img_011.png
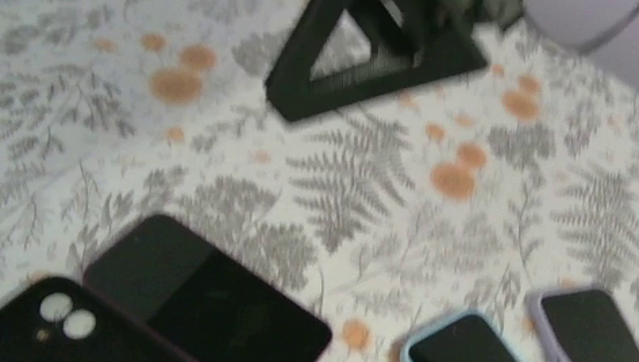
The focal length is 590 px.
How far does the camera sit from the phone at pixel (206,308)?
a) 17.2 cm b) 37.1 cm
b) 37.1 cm

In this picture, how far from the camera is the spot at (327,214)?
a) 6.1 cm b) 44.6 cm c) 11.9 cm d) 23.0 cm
b) 44.6 cm

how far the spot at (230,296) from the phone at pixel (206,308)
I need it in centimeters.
1.7 cm.

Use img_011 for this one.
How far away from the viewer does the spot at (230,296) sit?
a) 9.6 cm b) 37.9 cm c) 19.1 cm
b) 37.9 cm

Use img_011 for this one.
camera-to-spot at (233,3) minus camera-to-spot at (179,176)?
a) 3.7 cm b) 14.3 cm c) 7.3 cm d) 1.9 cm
b) 14.3 cm

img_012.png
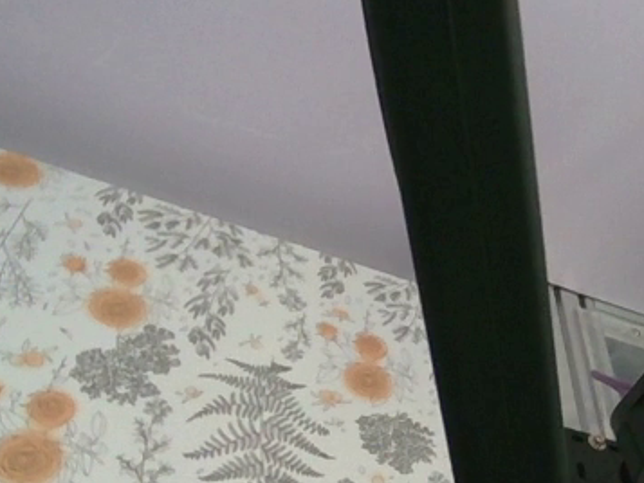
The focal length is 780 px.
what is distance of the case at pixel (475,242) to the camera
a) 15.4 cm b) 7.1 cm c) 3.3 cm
b) 7.1 cm

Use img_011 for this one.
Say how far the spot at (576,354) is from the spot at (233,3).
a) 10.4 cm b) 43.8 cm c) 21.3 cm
b) 43.8 cm

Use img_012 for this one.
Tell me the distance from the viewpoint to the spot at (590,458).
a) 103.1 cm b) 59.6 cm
b) 59.6 cm

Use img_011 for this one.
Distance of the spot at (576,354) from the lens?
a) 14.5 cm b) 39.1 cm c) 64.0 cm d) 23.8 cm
b) 39.1 cm

